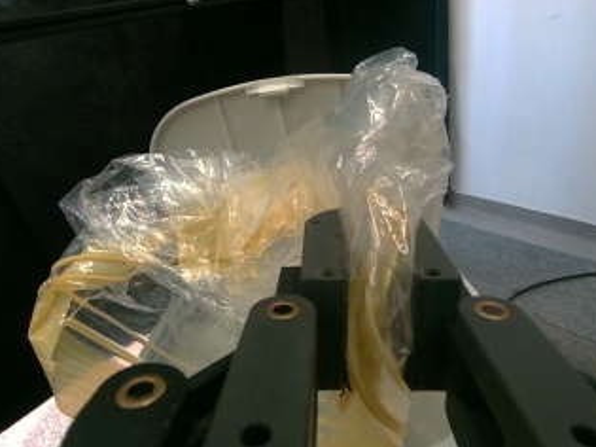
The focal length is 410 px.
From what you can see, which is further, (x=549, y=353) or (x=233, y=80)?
(x=233, y=80)

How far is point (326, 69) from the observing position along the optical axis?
4.544ft

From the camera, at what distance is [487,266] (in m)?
1.523

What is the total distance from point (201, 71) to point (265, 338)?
1.181 meters

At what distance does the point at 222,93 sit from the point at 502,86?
1.582m

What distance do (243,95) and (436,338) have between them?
0.179 metres

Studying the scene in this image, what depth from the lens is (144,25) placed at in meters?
1.012

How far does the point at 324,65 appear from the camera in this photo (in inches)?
54.13

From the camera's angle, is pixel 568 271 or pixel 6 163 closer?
pixel 6 163

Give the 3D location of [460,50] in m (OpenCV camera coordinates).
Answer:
(0.632, -0.672, 1.544)

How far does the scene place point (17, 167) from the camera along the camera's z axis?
96.2 cm

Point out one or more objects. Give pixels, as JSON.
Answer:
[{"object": "bag", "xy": [212, 250]}]

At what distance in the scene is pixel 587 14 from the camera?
122.0 centimetres

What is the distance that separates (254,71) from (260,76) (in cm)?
2.5

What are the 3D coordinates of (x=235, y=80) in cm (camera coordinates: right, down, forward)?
(-17.8, -41.4, 120.4)

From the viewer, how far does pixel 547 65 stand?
1.363m

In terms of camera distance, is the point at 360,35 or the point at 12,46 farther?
the point at 360,35

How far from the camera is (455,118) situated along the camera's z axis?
1.698 m
